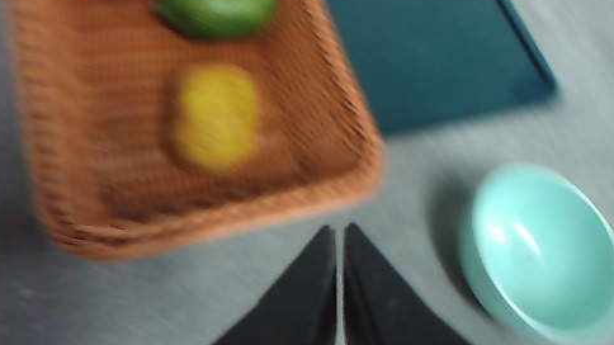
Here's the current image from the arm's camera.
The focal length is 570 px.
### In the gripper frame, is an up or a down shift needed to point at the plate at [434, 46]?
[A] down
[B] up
A

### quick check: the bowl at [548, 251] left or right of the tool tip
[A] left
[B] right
B

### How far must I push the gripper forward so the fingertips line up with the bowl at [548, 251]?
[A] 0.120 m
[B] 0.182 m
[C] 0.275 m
C

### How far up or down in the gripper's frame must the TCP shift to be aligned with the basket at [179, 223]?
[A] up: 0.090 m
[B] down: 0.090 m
B

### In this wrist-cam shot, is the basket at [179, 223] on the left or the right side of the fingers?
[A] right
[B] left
B

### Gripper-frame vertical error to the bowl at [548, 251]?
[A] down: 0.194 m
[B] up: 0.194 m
A

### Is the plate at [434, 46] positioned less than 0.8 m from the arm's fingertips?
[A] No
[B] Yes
B

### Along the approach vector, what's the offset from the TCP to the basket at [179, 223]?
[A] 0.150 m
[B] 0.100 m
A

